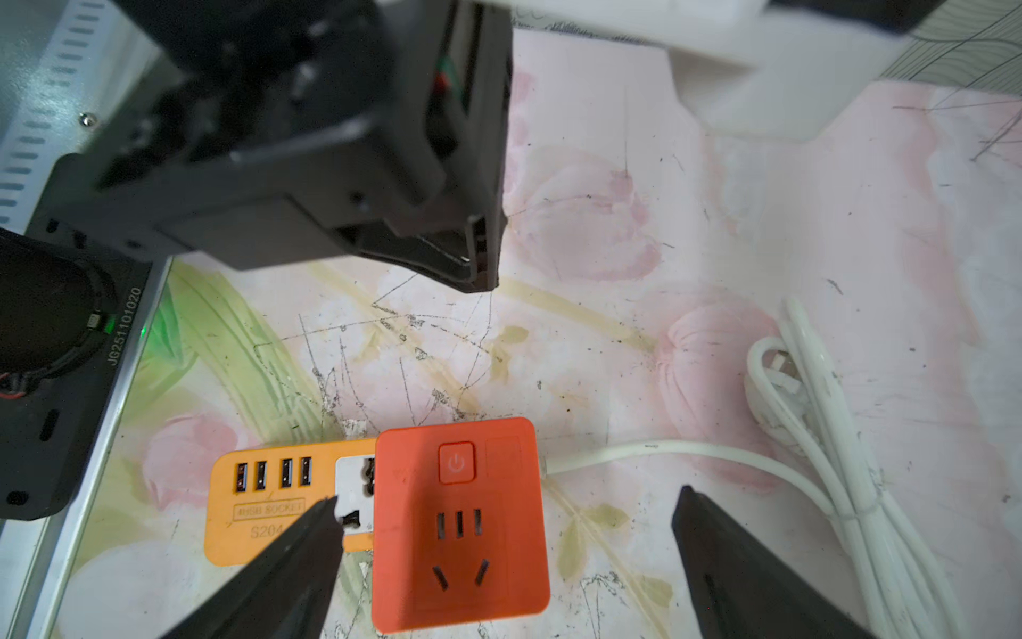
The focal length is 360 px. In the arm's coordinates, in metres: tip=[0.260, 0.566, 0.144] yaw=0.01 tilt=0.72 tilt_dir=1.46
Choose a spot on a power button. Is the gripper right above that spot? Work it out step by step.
Power button: at (455, 453)
Going straight down, the gripper lands at: (497, 491)
Gap right in the picture: about -0.015 m
Gap up in the picture: about 0.012 m
Picture right, in the arm's axes = (cos(yaw), sin(yaw)) = (cos(0.01), sin(0.01)) = (1.000, 0.010)
Picture up, in the arm's axes = (-sin(yaw), cos(yaw)) = (-0.010, 1.000)
Move = gap right * picture right + gap up * picture up = -0.015 * (1.000, 0.010) + 0.012 * (-0.010, 1.000) = (-0.015, 0.012) m
Goal = tip + move = (0.260, 0.566) + (-0.015, 0.012) = (0.245, 0.578) m
Length of the move = sqrt((-0.015)^2 + 0.012^2) = 0.019 m
Lined up (within 0.02 m)? 0.019 < 0.02, so yes
